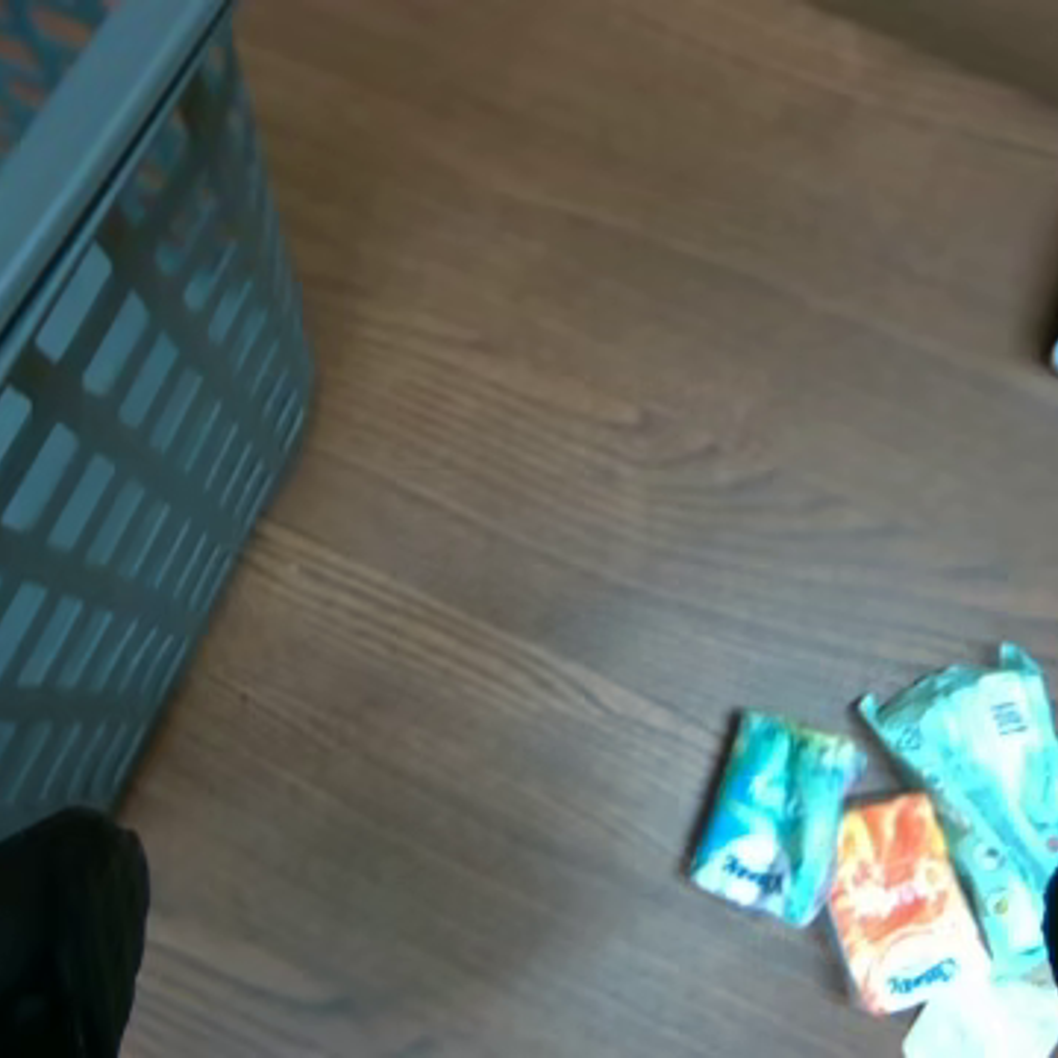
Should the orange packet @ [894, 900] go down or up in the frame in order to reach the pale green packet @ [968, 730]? Up.
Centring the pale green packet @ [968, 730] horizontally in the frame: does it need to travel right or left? Left.
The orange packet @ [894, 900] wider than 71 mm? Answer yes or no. No.
